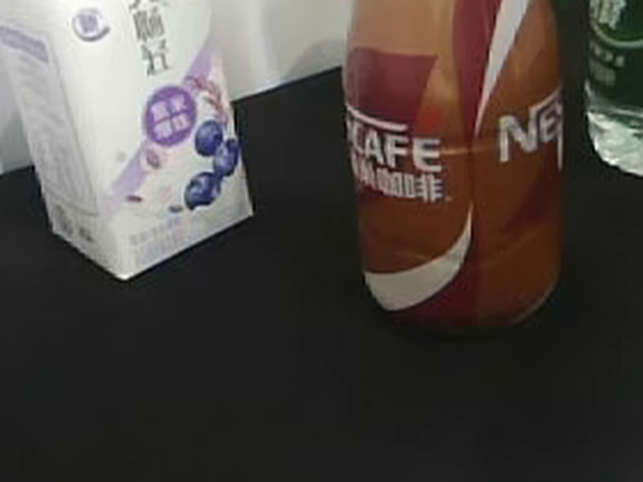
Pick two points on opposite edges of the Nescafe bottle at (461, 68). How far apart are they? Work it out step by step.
Physical size ≈ 5.5 cm
Opposite edges: (343, 71), (558, 67)
Size in pixels = √((558 − 343)² + (71 − 67)²) = 215 px
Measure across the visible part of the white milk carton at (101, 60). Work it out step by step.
Physical size ≈ 6.5 cm
Opposite edges: (11, 78), (209, 39)
Size in pixels = √((209 − 11)² + (78 − 39)²) = 202 px
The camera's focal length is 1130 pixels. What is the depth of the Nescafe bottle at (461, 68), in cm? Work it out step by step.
Distance from the camera = focal length × physical size / size in pixels = 1130 × 5.5 / 215 = 28.9 cm
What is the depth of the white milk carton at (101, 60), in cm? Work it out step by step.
Distance from the camera = focal length × physical size / size in pixels = 1130 × 6.5 / 202 = 36.4 cm
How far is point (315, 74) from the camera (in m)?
0.49
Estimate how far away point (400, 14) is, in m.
0.27
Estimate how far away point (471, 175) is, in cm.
28.6
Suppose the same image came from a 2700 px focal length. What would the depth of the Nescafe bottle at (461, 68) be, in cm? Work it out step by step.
Distance from the camera = focal length × physical size / size in pixels = 2700 × 5.5 / 215 = 69.1 cm
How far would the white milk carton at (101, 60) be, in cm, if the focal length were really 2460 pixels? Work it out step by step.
Distance from the camera = focal length × physical size / size in pixels = 2460 × 6.5 / 202 = 79.2 cm
